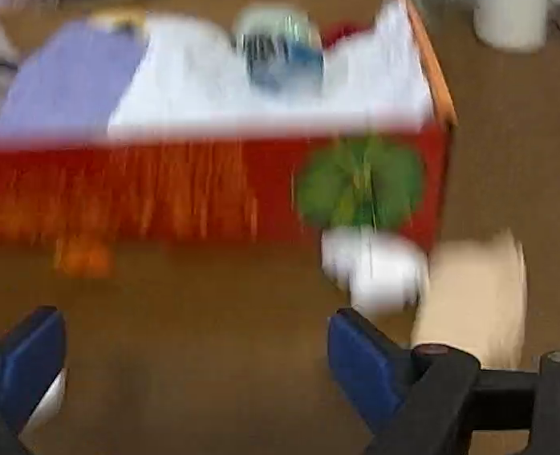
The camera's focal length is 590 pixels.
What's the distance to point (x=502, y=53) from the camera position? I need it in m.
0.433 meters.
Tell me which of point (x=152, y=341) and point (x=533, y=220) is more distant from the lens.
Point (x=533, y=220).
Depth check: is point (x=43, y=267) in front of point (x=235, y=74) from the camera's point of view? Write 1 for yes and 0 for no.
1
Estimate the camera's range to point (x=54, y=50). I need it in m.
0.346 meters.
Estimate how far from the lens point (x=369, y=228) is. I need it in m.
0.262 meters.
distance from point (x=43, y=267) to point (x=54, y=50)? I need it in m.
0.150 meters.
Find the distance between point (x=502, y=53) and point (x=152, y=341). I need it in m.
0.350 meters.
